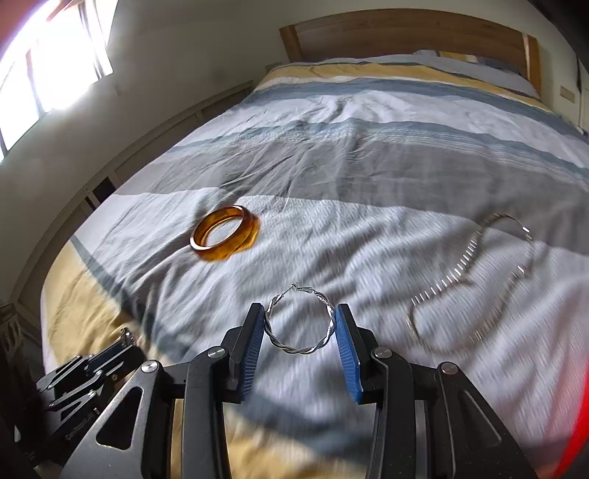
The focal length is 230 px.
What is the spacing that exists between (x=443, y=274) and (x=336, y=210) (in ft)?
0.369

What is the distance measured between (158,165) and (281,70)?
101.1 centimetres

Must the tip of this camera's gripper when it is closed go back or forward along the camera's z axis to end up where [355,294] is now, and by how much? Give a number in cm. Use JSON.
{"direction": "forward", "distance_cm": 2.0}

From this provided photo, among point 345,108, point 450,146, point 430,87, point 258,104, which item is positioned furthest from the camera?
point 258,104

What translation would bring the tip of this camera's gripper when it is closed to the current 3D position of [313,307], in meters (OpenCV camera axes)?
(0.008, 0.001, 0.022)

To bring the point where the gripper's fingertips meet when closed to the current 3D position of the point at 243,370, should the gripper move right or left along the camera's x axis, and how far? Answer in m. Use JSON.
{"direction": "left", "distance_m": 0.021}

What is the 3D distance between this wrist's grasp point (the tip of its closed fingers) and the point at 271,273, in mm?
58

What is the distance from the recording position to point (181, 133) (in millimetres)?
1229

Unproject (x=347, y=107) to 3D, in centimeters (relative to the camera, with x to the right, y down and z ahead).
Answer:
(11.5, -34.4, 45.6)

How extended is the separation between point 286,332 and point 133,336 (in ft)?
0.535

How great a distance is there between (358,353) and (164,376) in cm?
7.4

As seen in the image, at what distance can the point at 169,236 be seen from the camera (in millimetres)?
254

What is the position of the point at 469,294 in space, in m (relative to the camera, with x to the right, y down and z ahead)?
(0.120, 0.031, 0.125)

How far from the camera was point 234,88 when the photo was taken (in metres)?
1.466

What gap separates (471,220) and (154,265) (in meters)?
0.330

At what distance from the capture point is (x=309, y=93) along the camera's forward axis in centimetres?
71.6

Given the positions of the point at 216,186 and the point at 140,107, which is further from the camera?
the point at 140,107

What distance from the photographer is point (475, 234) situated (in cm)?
15.2

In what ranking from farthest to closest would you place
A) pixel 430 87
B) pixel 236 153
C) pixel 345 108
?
1. pixel 430 87
2. pixel 345 108
3. pixel 236 153

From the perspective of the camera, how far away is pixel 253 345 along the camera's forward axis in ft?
0.297

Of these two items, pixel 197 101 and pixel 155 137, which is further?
pixel 197 101

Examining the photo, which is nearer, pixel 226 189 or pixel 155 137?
pixel 226 189

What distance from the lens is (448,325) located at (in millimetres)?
118

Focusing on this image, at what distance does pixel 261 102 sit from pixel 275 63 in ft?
3.546

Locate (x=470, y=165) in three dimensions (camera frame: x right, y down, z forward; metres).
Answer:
(0.218, -0.109, 0.213)

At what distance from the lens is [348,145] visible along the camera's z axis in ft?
0.980

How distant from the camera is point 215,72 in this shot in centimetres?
124.2
